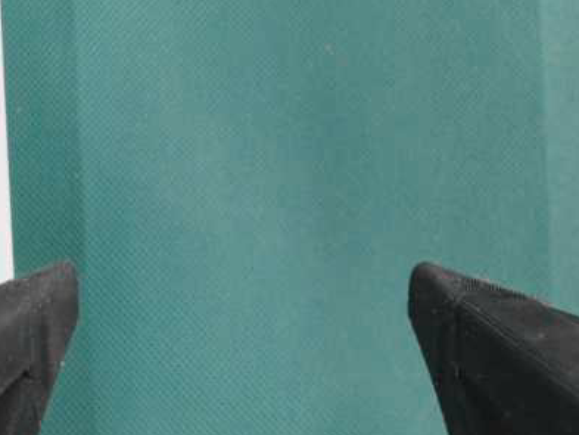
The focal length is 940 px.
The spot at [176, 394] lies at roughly 23.6 cm from the camera.
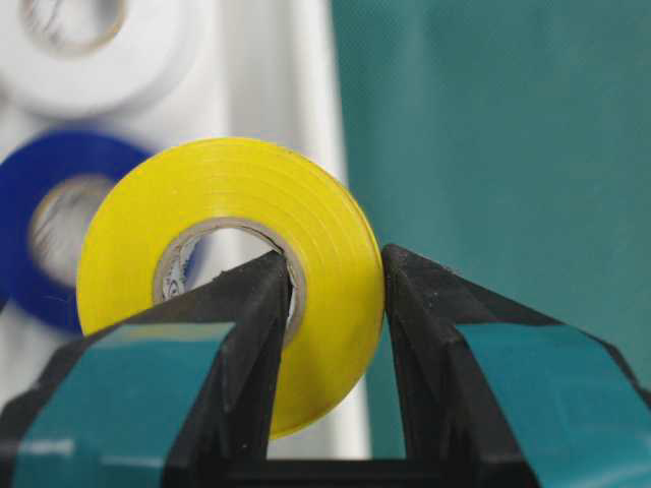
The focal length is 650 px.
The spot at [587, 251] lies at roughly 22.5 cm from the camera.
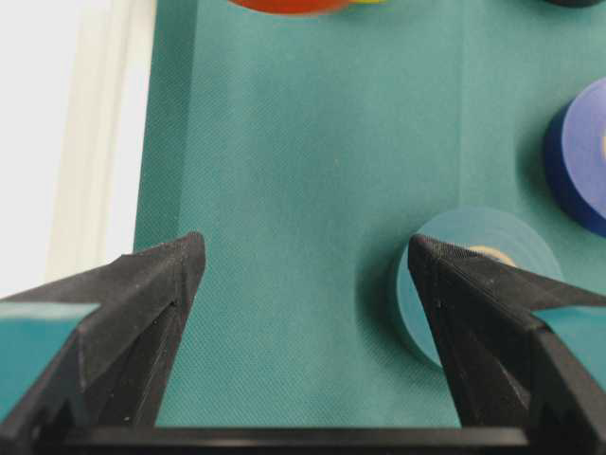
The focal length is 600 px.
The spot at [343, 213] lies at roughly 26.0 cm from the camera.
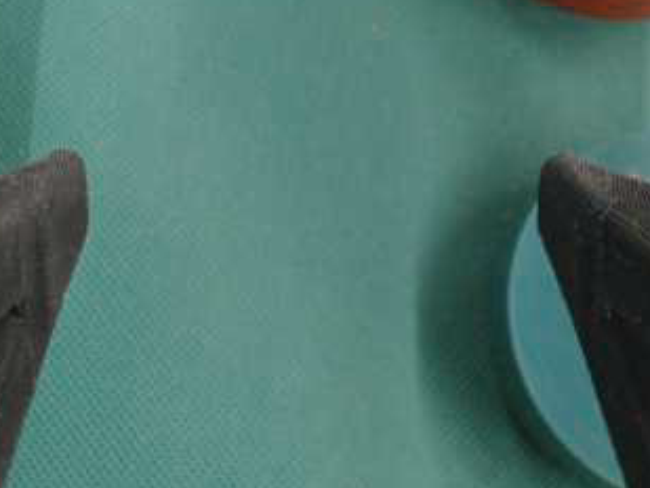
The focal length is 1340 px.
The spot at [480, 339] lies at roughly 25.8 cm from the camera.
